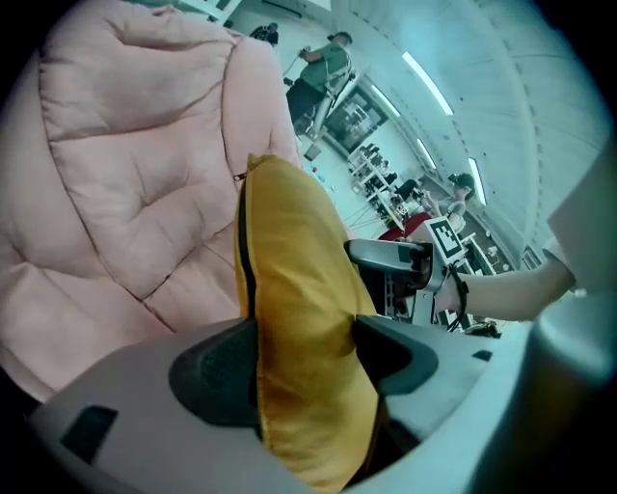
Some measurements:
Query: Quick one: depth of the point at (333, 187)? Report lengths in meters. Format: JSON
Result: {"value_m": 2.627}
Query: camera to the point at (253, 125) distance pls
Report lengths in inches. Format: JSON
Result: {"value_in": 11.4}
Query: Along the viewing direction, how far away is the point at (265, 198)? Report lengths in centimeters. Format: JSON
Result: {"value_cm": 9.9}
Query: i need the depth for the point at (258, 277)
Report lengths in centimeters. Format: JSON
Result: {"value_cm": 8.3}
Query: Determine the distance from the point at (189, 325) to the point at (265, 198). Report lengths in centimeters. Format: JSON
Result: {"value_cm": 30.6}
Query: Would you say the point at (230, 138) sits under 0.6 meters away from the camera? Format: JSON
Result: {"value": true}
